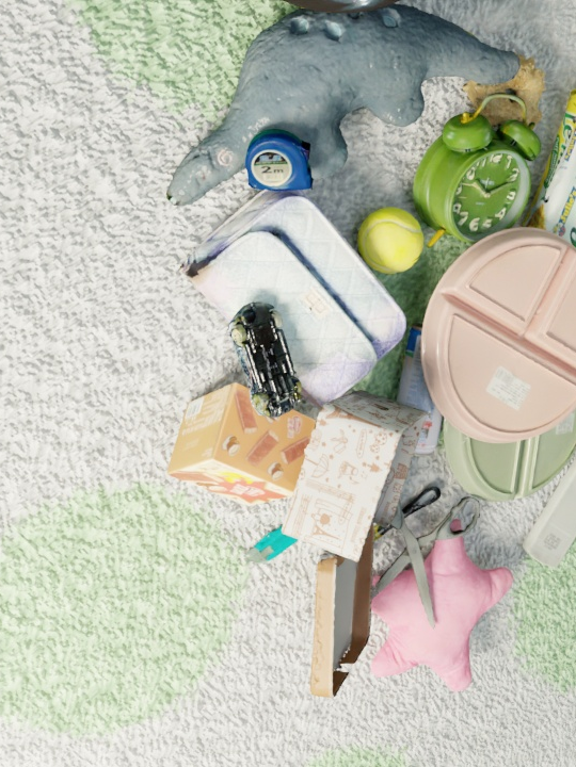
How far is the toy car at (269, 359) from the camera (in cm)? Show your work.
Edge pixels: (246, 304), (282, 415)
Physical size ≈ 10.5 cm
Size in pixels = √((282 − 246)² + (415 − 304)²) = 117 px
Focal length ≈ 980 px
Distance from the camera = focal length × physical size ÷ size in pixels = 980 × 10.5 ÷ 117 = 87.9 cm
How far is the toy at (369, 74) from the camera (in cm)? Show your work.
Edge pixels: (167, 196), (474, 36)
Physical size ≈ 31.2 cm
Size in pixels = √((474 − 167)² + (196 − 36)²) = 346 px
Distance from the camera = focal length × physical size ÷ size in pixels = 980 × 31.2 ÷ 346 = 88.4 cm
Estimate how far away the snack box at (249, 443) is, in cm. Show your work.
Edge pixels: (180, 424), (302, 464)
Physical size ≈ 12.1 cm
Size in pixels = √((302 − 180)² + (464 − 424)²) = 128 px
Distance from the camera = focal length × physical size ÷ size in pixels = 980 × 12.1 ÷ 128 = 92.6 cm
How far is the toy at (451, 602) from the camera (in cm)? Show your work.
Edge pixels: (457, 534), (399, 673)
Physical size ≈ 16.9 cm
Size in pixels = √((457 − 399)² + (673 − 534)²) = 151 px
Distance from the camera = focal length × physical size ÷ size in pixels = 980 × 16.9 ÷ 151 = 109.7 cm
